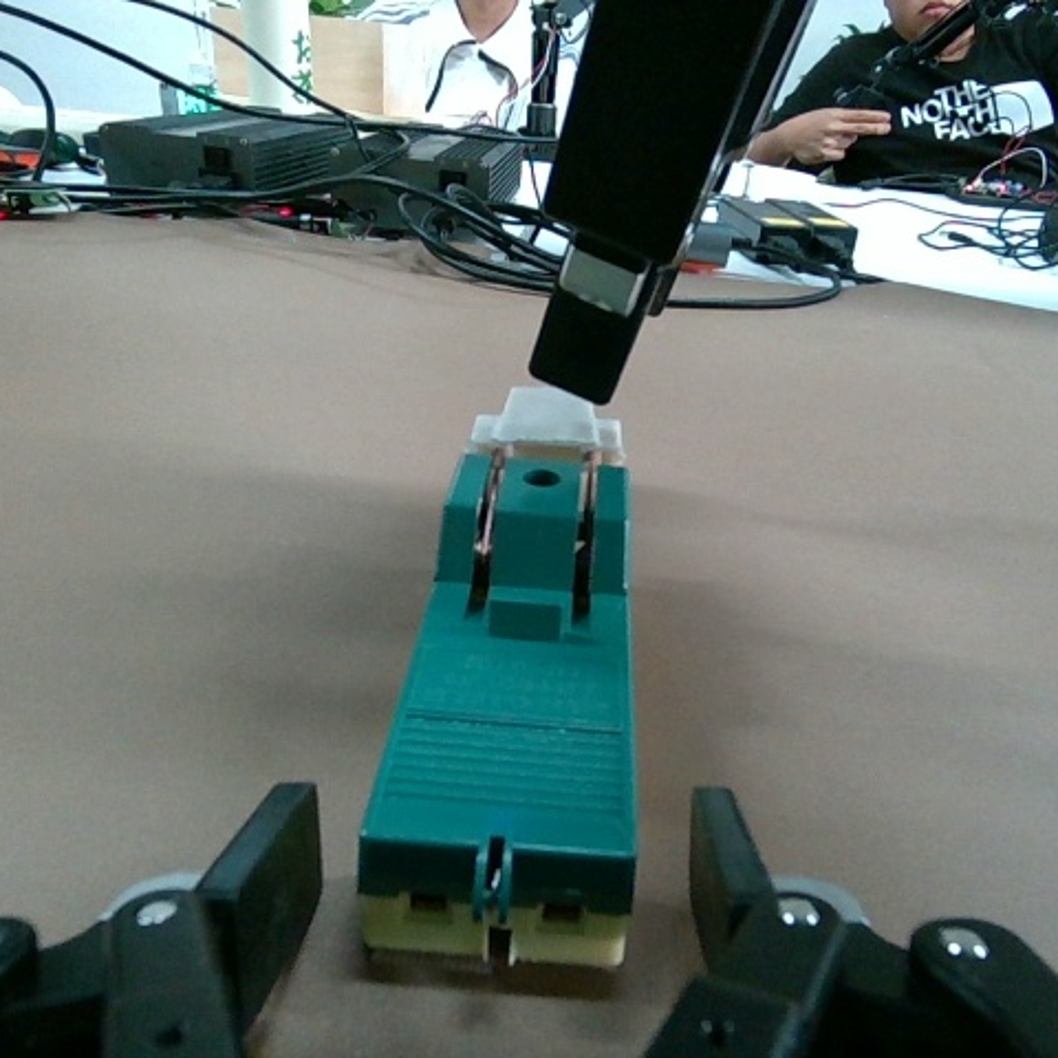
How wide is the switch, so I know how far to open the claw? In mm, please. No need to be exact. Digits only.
43

